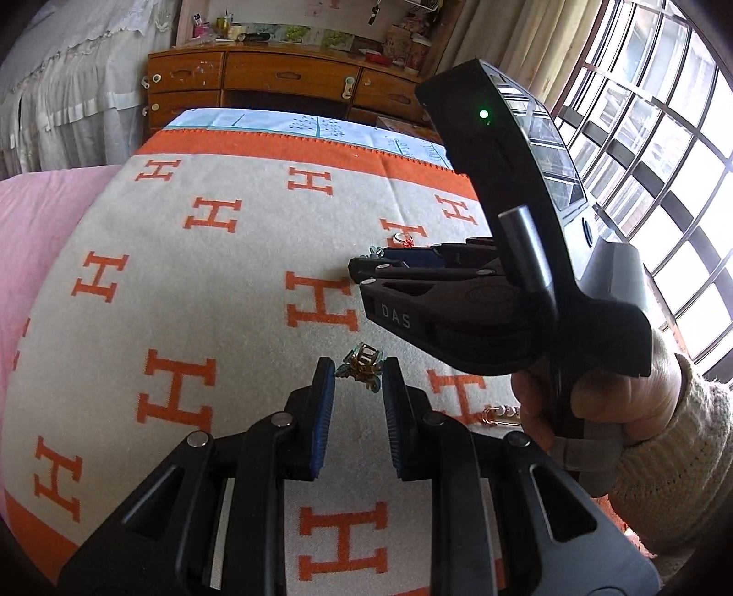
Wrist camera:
Calculate the distance from the surface at (427, 344) to the surface at (348, 329).
88 mm
The surface at (348, 329) is how far from the camera?
181 mm
Length of the straight line joining the surface at (581, 357) and the surface at (394, 81)?
1105 mm
What depth does the camera see the surface at (581, 357) at?
67 mm
If I'm looking through this camera, how far away is the surface at (379, 477)?
127 mm
Need the farther of the surface at (303, 184) and the surface at (427, 344) from the camera.
the surface at (303, 184)
camera to the surface at (394, 81) distance pls
840 mm
